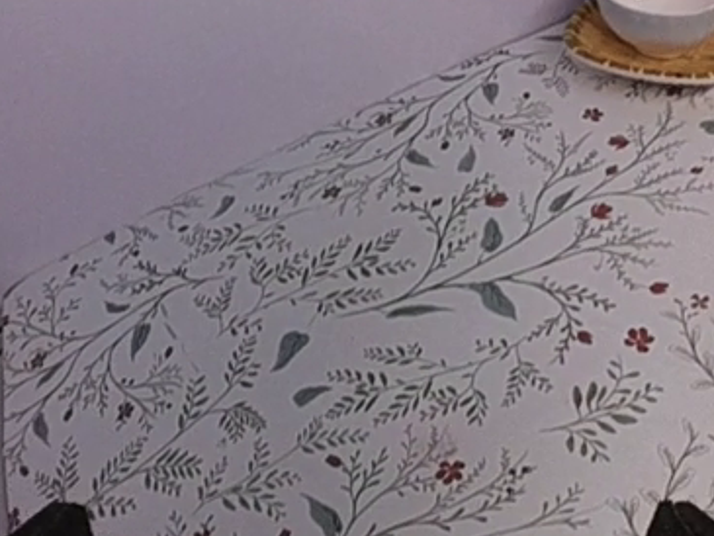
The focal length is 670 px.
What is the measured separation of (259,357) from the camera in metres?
0.419

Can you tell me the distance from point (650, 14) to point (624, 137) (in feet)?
0.321

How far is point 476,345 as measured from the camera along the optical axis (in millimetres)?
381

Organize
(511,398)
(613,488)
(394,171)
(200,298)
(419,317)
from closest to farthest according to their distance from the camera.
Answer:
(613,488), (511,398), (419,317), (200,298), (394,171)

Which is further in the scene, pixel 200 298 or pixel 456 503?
pixel 200 298

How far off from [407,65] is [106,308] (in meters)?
0.327

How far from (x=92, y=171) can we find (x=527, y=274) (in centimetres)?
35.0

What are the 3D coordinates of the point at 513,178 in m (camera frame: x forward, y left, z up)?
(0.466, -0.112, 0.063)

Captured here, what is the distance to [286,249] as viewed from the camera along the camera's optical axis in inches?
18.86

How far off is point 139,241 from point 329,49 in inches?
8.81

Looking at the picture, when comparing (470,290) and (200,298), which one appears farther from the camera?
(200,298)

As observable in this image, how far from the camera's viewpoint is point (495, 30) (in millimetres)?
577

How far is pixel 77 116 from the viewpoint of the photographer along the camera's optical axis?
481mm

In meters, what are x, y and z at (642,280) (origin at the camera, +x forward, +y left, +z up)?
(0.375, -0.171, -0.010)

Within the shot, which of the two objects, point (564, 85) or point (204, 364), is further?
point (564, 85)

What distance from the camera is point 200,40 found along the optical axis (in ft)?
1.589

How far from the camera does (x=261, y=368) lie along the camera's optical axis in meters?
0.412

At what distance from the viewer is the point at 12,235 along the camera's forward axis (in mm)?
517

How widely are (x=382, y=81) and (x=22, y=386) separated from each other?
391mm

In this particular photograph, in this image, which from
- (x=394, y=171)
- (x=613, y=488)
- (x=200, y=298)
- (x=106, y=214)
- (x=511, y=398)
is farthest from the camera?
(x=106, y=214)

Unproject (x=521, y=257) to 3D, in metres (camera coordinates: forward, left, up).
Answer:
(0.416, -0.104, 0.006)

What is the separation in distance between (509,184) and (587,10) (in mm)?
205

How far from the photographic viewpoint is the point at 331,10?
0.510m
